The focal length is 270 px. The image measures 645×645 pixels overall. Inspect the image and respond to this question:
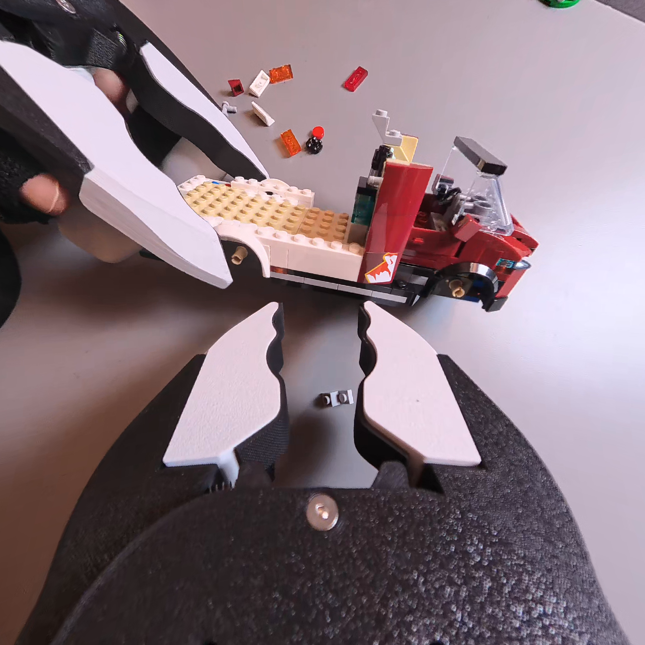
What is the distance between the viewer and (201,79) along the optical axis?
201 millimetres

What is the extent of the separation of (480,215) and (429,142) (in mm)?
106

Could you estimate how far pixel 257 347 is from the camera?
0.314ft

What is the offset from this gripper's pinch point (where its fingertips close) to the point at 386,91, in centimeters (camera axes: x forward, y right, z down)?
(4.4, 4.5, -15.3)

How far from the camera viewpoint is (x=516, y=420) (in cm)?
15.6

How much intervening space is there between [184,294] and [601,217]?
0.268m

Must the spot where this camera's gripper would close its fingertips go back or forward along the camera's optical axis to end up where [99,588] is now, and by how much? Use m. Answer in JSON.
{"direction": "back", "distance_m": 0.103}

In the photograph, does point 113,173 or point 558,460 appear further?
point 558,460

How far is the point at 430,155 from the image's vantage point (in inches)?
7.09

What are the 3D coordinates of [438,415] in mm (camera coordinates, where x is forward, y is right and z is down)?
(72, 31, 25)

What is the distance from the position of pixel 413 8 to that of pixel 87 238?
0.866 ft

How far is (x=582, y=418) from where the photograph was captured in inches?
6.02

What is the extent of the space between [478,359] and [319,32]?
0.256m

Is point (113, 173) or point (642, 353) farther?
point (642, 353)

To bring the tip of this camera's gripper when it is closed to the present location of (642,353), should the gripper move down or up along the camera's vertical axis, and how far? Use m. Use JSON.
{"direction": "down", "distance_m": 0.026}

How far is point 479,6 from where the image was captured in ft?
0.626

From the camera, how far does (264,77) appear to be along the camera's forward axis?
0.194 m

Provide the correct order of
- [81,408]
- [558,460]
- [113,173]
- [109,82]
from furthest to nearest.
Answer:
1. [81,408]
2. [558,460]
3. [109,82]
4. [113,173]

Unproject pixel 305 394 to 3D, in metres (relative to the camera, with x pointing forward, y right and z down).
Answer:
(0.167, -0.010, 0.045)

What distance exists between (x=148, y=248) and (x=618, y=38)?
1.041ft

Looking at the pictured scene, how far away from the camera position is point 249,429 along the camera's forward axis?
68 mm

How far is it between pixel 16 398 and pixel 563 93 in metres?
0.415

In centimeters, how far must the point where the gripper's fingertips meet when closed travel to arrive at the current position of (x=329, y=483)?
10.4

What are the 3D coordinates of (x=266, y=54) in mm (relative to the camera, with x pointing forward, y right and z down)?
(199, -41, -198)

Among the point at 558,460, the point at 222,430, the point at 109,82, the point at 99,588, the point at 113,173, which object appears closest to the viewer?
the point at 99,588

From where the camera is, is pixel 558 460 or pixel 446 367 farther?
pixel 558 460

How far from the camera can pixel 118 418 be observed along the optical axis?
6.83 inches
